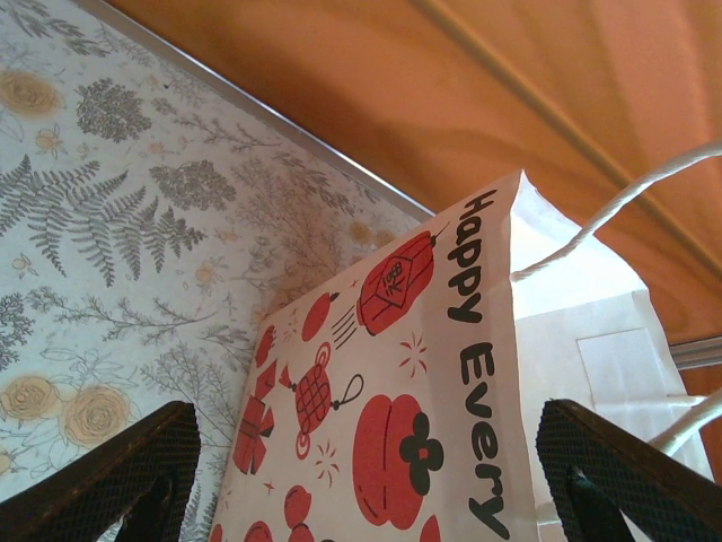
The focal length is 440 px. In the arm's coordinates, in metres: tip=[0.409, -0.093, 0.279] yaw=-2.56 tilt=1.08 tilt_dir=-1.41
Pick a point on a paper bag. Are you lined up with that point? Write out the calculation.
Paper bag: pixel (399, 384)
Going straight down, the gripper lands at: (123, 468)
Gap right in the image ≈ 0.074 m
Gap up in the image ≈ 0.030 m
Image right, in the arm's axes = (cos(yaw), sin(yaw)) = (cos(-2.56), sin(-2.56)) = (-0.836, -0.549)
Image up, in the arm's axes = (-sin(yaw), cos(yaw)) = (0.549, -0.836)
Move = gap right × image right + gap up × image up = 0.074 × (-0.836, -0.549) + 0.030 × (0.549, -0.836) = (-0.045, -0.066) m
Target = tip + move = (0.409, -0.093) + (-0.045, -0.066) = (0.364, -0.159) m
Distance to move = √((-0.045)² + (-0.066)²) = 0.080 m
Lined up (within 0.02 m)? 0.080 ≥ 0.02, so no
